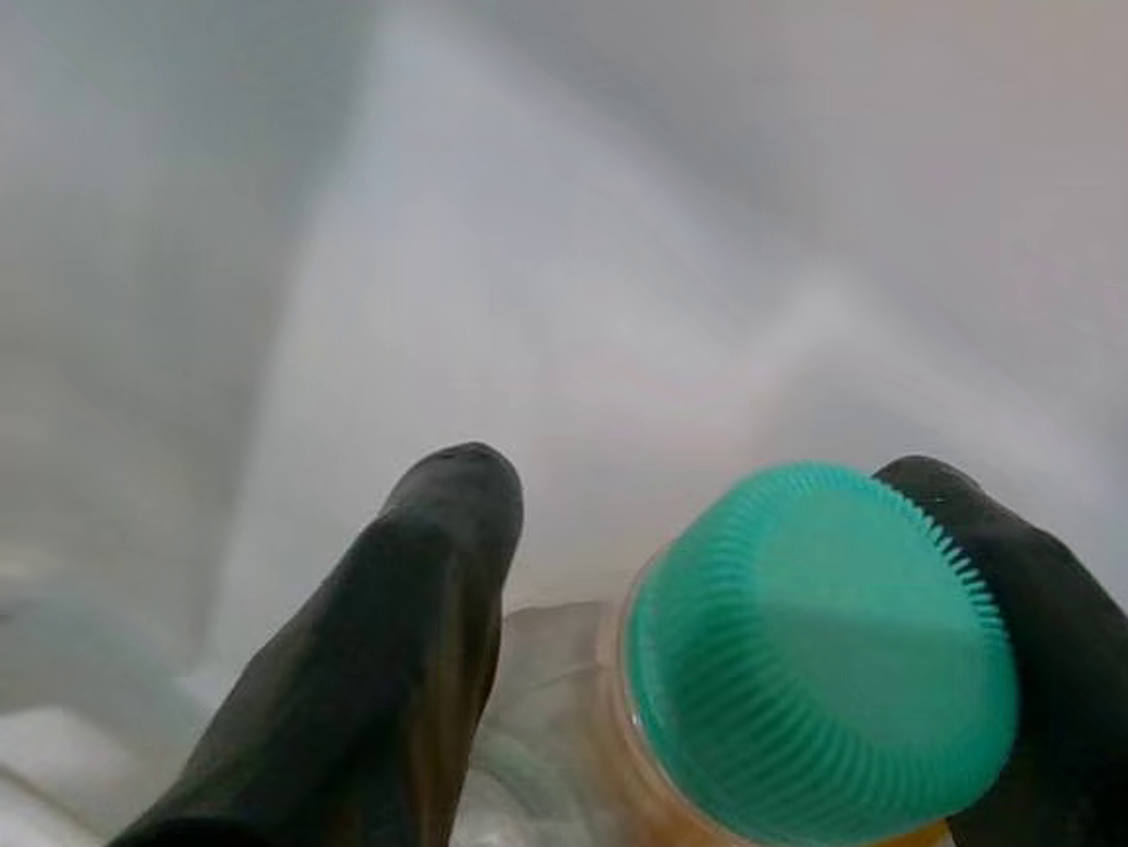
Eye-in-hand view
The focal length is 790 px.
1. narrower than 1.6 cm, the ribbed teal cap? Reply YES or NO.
NO
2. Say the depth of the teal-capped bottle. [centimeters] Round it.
The camera's distance to the teal-capped bottle comes out to 6 cm.
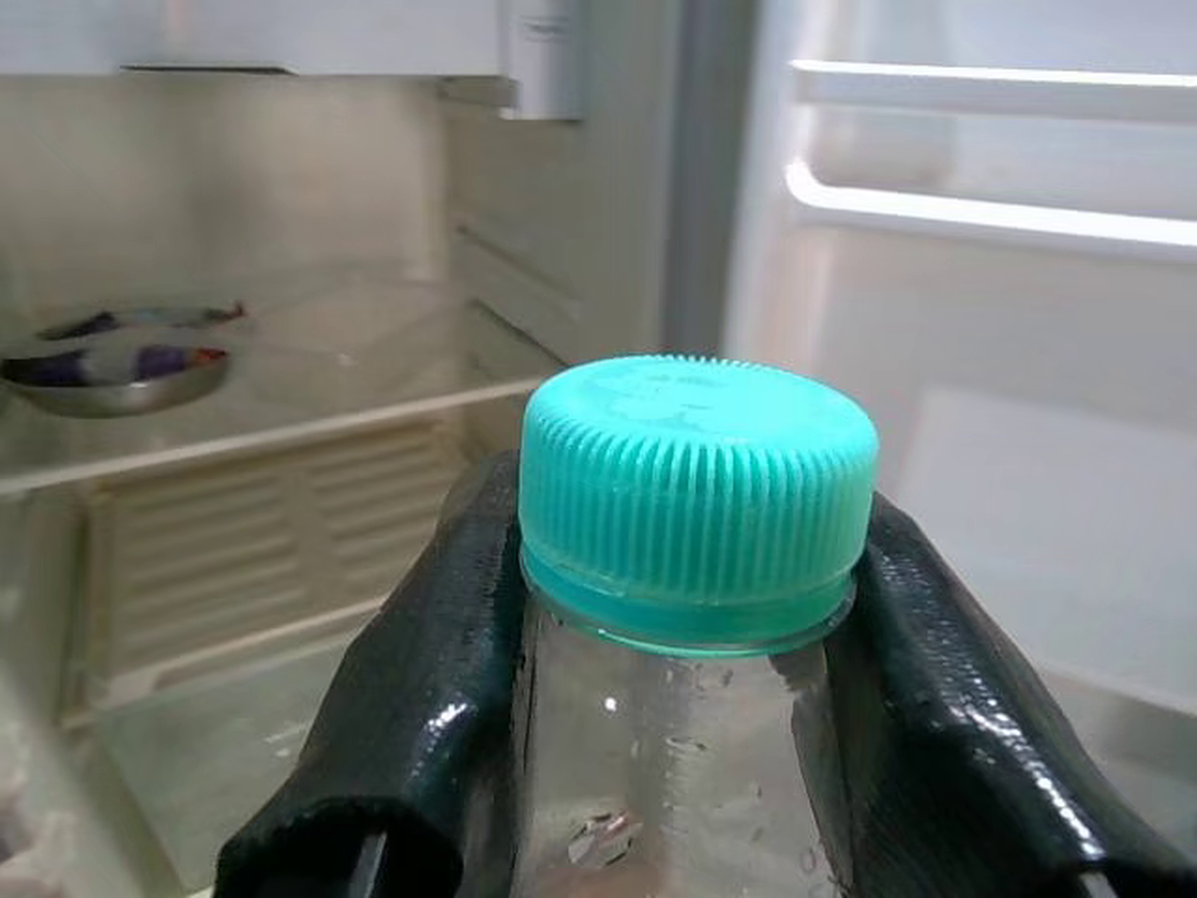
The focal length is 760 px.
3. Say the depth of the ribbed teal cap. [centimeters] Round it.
The camera's distance to the ribbed teal cap comes out to 6 cm.
